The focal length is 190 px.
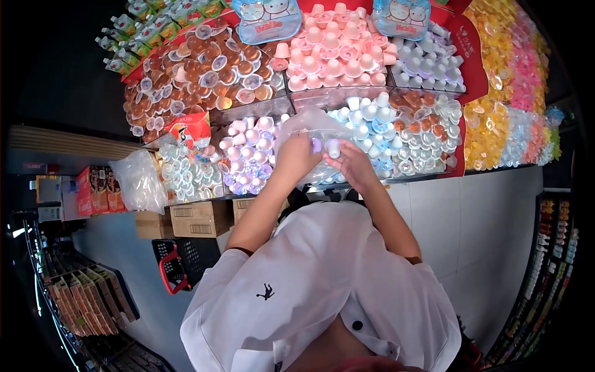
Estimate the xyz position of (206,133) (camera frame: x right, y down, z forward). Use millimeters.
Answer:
(-249, -143, 481)

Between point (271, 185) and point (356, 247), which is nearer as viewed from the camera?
point (356, 247)

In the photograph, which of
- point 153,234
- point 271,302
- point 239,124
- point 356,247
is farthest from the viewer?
point 153,234

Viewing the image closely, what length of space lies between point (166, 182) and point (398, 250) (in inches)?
32.35

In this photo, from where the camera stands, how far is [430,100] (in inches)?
17.04

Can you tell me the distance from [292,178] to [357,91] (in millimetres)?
332

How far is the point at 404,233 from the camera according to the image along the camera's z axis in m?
0.38

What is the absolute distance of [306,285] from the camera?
0.23 meters

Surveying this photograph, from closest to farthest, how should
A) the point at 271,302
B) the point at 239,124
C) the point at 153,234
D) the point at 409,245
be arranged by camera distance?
the point at 271,302 < the point at 409,245 < the point at 239,124 < the point at 153,234

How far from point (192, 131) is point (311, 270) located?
481mm

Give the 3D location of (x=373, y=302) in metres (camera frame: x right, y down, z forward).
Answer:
(0.101, 0.152, 0.196)

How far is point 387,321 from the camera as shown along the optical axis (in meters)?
0.17

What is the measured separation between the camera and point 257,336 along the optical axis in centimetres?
17.2

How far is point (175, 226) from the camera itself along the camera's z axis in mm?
973

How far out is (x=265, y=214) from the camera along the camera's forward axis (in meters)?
0.41

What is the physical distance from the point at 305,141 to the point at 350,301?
1.091ft

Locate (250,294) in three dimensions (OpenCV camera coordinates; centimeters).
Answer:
(-6.2, 15.3, 22.7)

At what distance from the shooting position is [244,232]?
1.352ft

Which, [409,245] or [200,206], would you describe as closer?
[409,245]

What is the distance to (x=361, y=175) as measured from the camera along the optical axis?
0.41 meters

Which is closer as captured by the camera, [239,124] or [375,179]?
[375,179]

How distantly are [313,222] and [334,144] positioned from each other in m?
0.20

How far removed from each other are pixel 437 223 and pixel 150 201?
6.884 ft
